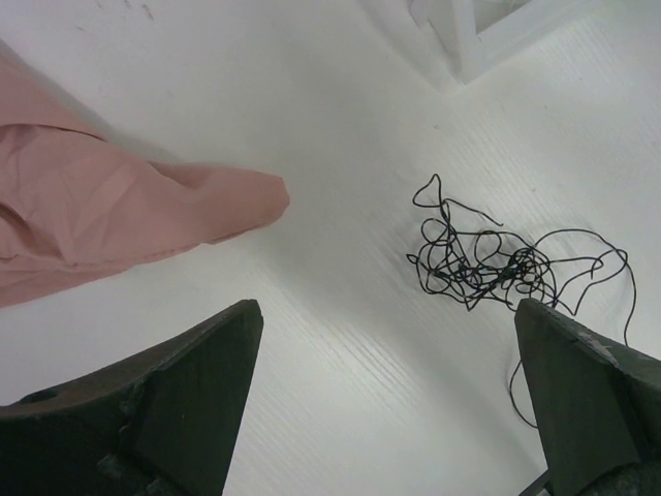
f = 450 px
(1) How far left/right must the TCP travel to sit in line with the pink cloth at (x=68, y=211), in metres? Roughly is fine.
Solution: Best guess: 0.19 m left.
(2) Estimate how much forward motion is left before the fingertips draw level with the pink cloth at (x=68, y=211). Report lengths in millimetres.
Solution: 101 mm or so.
